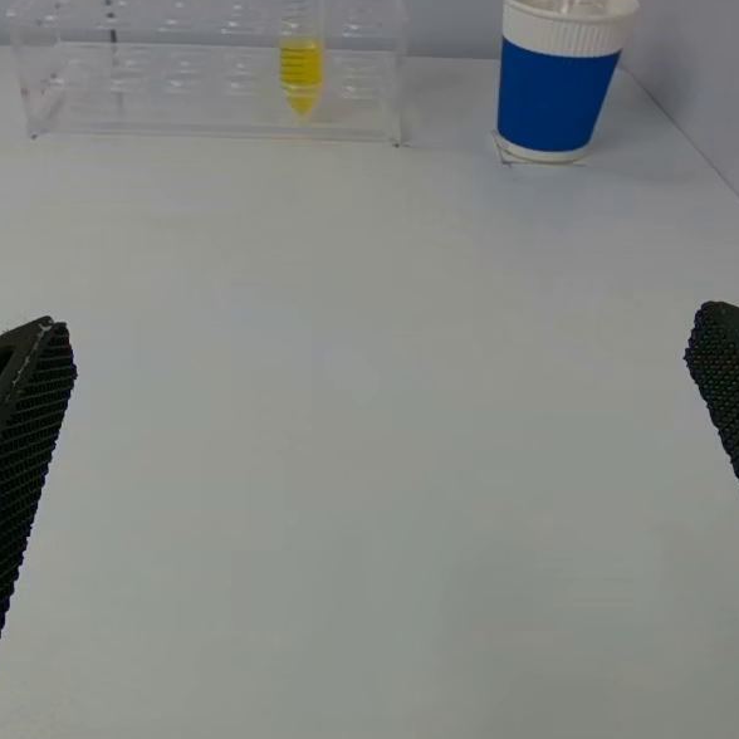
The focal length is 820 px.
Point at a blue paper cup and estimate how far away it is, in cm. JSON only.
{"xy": [559, 47], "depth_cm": 45.3}
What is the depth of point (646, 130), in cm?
55.0
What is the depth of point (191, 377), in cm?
33.2
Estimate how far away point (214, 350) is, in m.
0.346
